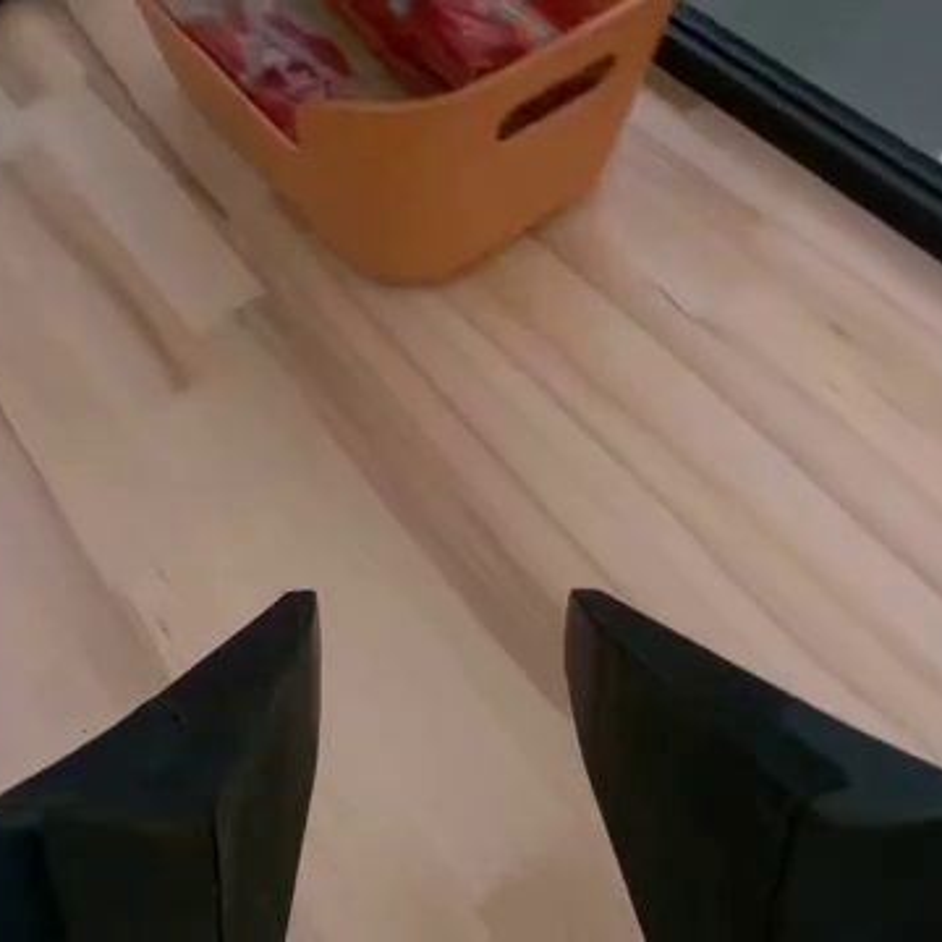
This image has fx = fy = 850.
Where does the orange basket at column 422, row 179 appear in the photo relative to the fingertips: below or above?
The orange basket at column 422, row 179 appears above the fingertips in the photo.
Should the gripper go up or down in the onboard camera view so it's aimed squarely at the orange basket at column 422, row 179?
For the fingers to point right at the orange basket, the wrist-cam view says move up.
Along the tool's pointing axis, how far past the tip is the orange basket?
Along where the gripper points, the separation between its tips and the orange basket is 25.4 cm.
